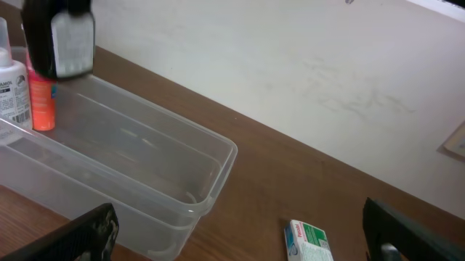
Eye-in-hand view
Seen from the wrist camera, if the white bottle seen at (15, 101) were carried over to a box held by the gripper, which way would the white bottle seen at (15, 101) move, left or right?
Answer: right
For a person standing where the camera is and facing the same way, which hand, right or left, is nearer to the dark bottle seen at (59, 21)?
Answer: left
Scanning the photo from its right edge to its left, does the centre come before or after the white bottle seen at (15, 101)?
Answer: before
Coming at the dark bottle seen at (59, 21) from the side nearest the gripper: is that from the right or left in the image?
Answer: right
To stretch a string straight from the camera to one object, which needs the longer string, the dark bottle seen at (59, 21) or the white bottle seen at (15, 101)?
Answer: the white bottle
